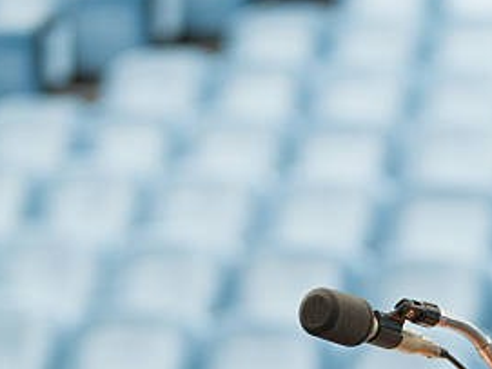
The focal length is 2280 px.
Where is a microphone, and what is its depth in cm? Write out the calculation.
Position in the image: (358, 324)
Edge pixels: (300, 304), (440, 351)
Span in pixels = √((440 - 300)² + (351 - 304)²) = 148 px
Actual span ≈ 14.9 cm
Distance = focal length × actual span / span in pixels = 2280 × 14.9 / 148 = 229.5 cm
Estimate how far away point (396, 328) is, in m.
2.356
